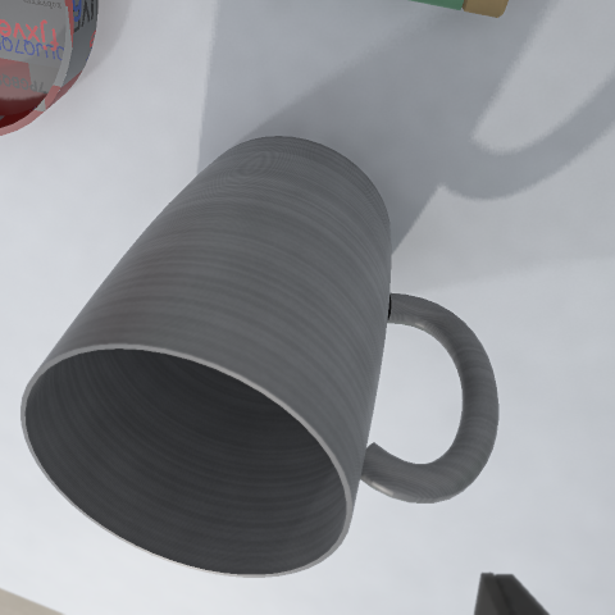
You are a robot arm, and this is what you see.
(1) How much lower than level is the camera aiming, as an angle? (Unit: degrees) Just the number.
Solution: 49
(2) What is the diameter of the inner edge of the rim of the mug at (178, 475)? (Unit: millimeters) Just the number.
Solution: 82
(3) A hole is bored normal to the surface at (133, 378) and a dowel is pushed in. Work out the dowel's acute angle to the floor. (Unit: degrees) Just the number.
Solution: 2
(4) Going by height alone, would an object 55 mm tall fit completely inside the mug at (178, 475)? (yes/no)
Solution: Yes.
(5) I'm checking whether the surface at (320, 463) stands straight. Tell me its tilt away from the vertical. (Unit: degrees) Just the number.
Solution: 1
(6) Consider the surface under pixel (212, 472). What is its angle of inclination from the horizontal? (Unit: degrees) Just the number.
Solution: 89
